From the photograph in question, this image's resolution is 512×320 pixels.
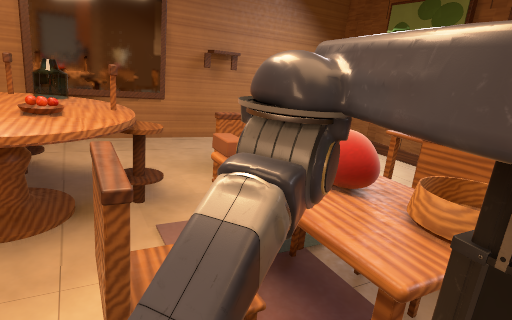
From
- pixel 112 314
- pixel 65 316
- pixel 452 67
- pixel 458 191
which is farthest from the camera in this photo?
pixel 65 316

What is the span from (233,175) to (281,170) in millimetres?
45

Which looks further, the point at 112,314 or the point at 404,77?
the point at 112,314

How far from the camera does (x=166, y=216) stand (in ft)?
8.581

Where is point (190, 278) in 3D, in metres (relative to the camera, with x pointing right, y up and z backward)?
(-0.049, -0.088, -0.246)

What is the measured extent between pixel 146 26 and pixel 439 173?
4.187 meters

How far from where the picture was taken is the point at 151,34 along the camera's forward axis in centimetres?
466.4

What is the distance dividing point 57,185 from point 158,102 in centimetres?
234.3

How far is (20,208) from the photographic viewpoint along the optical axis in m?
2.303

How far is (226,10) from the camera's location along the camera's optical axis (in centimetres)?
513.1

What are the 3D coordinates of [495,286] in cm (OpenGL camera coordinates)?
(24.2, -12.8, -33.3)

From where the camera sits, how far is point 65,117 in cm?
208.5

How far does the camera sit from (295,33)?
5.821m

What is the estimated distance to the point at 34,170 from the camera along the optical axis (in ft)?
10.809

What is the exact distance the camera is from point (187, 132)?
17.674ft

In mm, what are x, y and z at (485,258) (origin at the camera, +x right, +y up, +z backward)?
(236, -101, -338)

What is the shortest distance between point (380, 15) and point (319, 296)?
524.6cm

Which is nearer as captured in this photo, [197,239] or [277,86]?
[197,239]

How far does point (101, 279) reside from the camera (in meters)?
0.957

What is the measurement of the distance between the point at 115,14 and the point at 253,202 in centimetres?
492.2

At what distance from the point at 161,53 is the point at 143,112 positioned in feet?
2.983

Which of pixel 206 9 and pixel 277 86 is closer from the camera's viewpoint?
pixel 277 86

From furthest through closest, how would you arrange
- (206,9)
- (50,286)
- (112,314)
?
1. (206,9)
2. (50,286)
3. (112,314)
